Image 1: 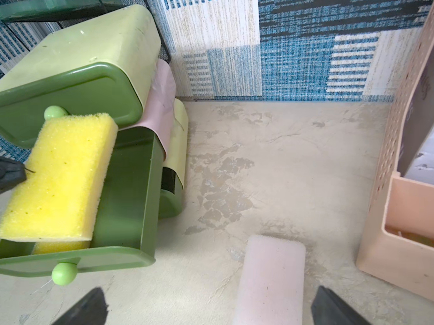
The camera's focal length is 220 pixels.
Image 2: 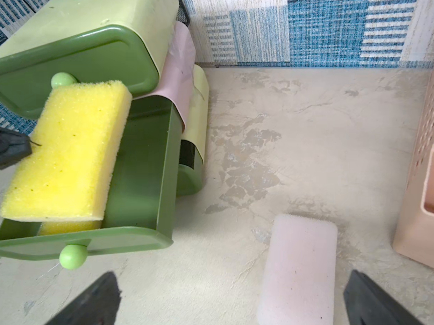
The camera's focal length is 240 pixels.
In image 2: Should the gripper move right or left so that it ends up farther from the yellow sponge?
right
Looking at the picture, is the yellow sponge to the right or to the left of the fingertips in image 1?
left
